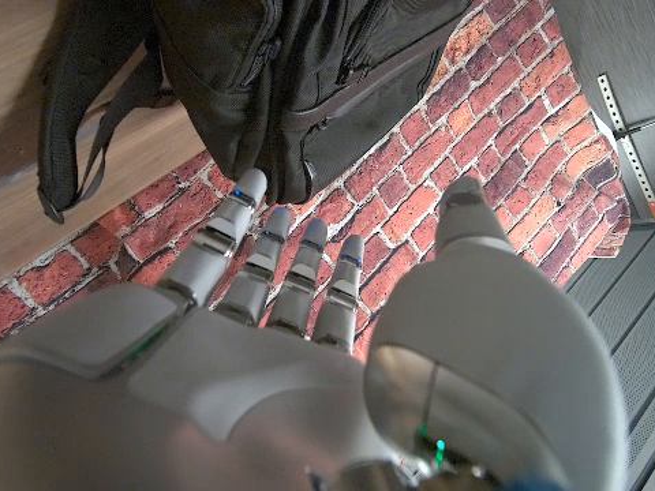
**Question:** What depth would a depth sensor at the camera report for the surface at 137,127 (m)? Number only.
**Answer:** 0.395

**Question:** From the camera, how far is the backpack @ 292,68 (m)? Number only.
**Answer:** 0.204

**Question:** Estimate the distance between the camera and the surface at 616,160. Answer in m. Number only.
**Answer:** 1.006

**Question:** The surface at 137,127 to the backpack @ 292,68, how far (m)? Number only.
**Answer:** 0.296

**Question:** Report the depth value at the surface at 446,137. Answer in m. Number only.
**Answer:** 0.825

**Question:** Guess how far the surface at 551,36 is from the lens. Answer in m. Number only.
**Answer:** 0.891

